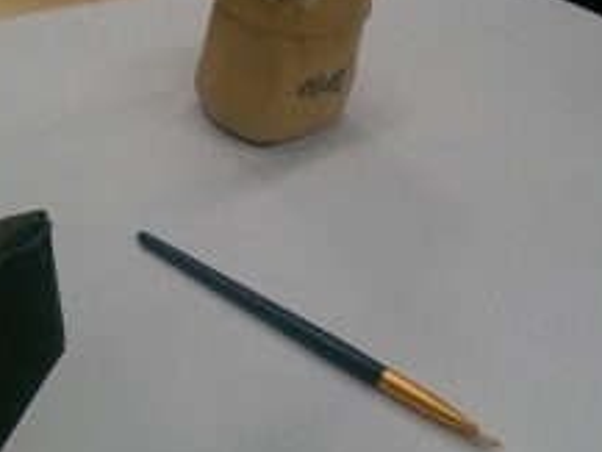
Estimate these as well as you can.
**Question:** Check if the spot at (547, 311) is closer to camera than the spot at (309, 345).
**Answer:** no

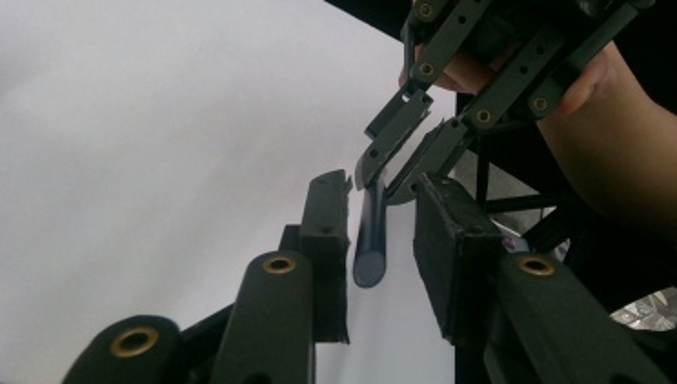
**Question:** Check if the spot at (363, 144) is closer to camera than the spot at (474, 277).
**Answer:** no

